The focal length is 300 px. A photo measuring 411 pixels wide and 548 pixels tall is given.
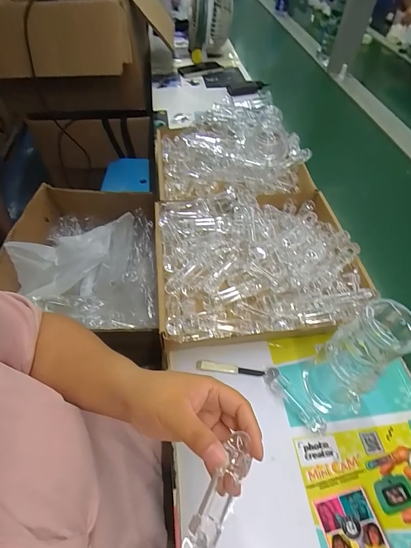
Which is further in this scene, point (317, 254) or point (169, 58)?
point (169, 58)

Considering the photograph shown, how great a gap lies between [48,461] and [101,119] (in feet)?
3.862

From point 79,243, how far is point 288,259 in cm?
51.4

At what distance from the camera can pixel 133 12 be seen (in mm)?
892

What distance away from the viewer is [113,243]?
698 millimetres

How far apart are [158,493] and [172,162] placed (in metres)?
0.607

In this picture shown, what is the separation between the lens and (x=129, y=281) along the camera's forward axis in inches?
28.98

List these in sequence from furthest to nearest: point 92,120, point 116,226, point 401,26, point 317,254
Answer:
point 401,26 > point 92,120 > point 116,226 > point 317,254

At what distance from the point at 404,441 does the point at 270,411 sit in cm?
16.2

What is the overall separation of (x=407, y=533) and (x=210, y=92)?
114.6 centimetres

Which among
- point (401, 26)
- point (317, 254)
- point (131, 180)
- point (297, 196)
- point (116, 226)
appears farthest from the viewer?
point (401, 26)

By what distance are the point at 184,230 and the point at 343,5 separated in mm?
1219

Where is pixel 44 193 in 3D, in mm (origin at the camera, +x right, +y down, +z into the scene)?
(-441, -221, 831)

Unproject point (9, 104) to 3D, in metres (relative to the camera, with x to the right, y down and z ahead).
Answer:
(-0.687, -0.595, 1.068)

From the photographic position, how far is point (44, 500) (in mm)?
229

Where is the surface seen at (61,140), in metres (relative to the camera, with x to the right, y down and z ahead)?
(-0.528, -0.489, 1.117)

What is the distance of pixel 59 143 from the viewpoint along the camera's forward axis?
1.134 metres

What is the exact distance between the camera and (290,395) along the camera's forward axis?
15.89 inches

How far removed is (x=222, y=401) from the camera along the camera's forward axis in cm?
27.3

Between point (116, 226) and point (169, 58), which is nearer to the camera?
point (116, 226)

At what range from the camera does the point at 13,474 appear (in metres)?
0.219

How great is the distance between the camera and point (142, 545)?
1.151 ft

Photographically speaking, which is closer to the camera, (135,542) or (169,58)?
(135,542)
